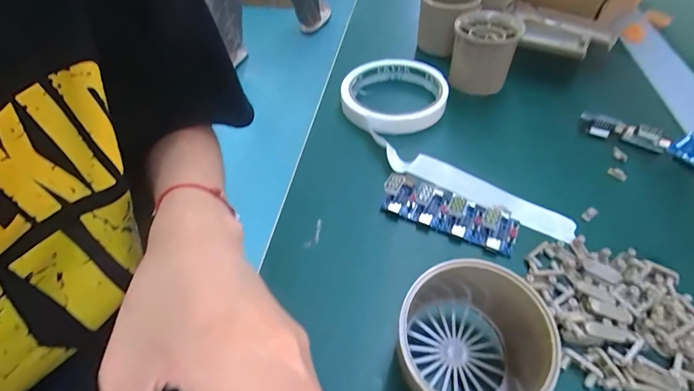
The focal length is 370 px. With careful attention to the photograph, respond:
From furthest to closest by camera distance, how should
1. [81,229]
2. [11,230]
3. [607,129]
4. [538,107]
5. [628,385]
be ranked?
[538,107] → [607,129] → [81,229] → [11,230] → [628,385]

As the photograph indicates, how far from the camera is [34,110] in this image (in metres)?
0.188

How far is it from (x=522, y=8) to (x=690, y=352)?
35.8 cm

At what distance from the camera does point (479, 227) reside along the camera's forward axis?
9.07 inches

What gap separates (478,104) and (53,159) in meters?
0.316

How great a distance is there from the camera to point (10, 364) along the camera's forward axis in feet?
0.691

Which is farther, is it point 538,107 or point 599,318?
point 538,107

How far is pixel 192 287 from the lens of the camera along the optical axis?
147 millimetres

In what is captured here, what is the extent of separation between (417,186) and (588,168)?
19.0 cm

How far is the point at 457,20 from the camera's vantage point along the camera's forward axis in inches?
12.20

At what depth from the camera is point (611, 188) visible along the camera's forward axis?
336 mm

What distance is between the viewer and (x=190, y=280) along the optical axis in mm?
150

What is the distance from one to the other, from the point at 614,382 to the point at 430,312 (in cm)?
8.8

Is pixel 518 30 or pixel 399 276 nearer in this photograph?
pixel 399 276

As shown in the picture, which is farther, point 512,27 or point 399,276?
point 512,27

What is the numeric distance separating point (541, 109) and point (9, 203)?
0.372 metres

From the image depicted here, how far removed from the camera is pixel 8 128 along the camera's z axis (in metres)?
0.179

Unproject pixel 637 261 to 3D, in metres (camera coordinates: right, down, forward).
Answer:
(0.164, 0.038, 0.208)

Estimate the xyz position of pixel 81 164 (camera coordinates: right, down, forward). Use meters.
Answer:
(-0.150, -0.018, 0.208)

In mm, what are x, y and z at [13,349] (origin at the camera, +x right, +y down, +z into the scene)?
(-191, 88, 210)

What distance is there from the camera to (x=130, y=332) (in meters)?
0.148

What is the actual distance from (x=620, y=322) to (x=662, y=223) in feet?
0.704

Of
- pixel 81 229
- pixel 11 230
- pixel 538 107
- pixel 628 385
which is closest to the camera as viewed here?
pixel 628 385
